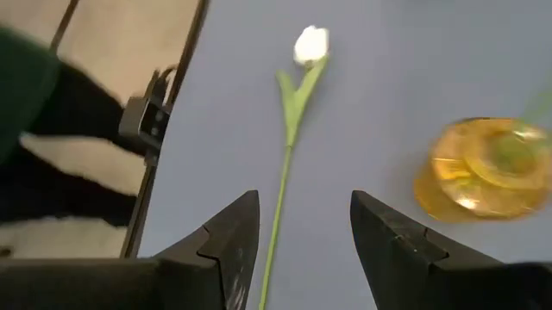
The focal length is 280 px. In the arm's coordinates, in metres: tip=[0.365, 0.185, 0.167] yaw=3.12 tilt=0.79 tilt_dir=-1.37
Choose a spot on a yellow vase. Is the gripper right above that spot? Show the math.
Yellow vase: pixel (487, 168)
Going straight down, the gripper lands at: (330, 244)
Error right in the picture ≈ 0.100 m
Error up in the picture ≈ 0.033 m
Picture right, in the arm's axes = (cos(yaw), sin(yaw)) = (cos(3.12), sin(3.12)) = (-1.000, 0.022)
Picture up, in the arm's axes = (-sin(yaw), cos(yaw)) = (-0.022, -1.000)
Move = error right * picture right + error up * picture up = 0.100 * (-1.000, 0.022) + 0.033 * (-0.022, -1.000) = (-0.101, -0.031) m
Goal = tip + move = (0.365, 0.185) + (-0.101, -0.031) = (0.264, 0.154) m
Length of the move = sqrt((-0.101)^2 + (-0.031)^2) = 0.106 m
Lined up (within 0.02 m)? 0.106 >= 0.02, so no
